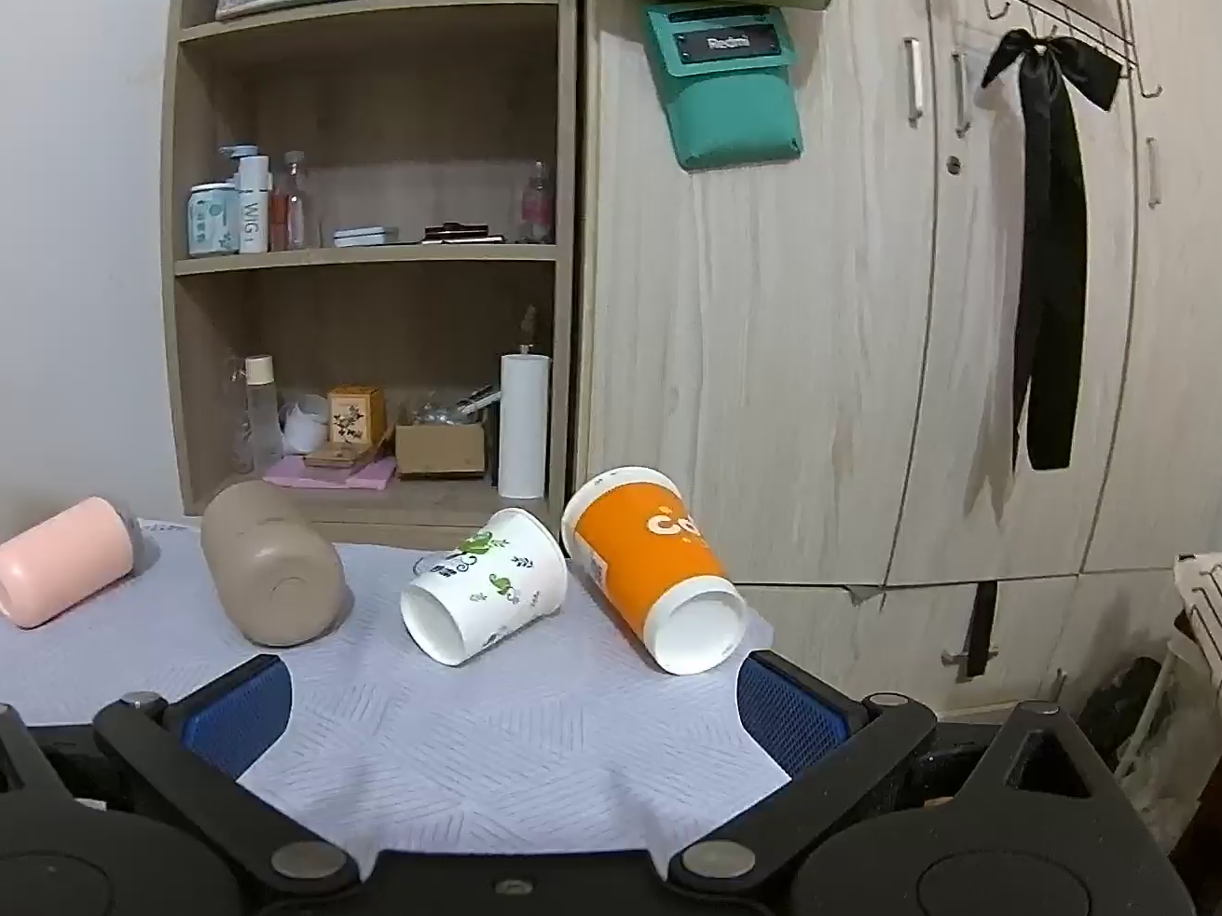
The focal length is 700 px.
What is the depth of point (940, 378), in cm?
67.4
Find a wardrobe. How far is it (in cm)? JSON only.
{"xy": [797, 337], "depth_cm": 67.1}
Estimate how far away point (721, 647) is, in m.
0.381
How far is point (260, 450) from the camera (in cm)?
97.1
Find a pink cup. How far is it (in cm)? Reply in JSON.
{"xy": [61, 561], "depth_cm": 39.3}
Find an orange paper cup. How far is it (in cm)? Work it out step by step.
Location: (625, 523)
Opposite edges: (613, 606), (701, 534)
Apparent size = sqrt((701 - 613)^2 + (606 - 534)^2) = 114 px
True size ≈ 6.7 cm
Depth = focal length * true size / apparent size = 700 * 6.7 / 114 = 41.1 cm
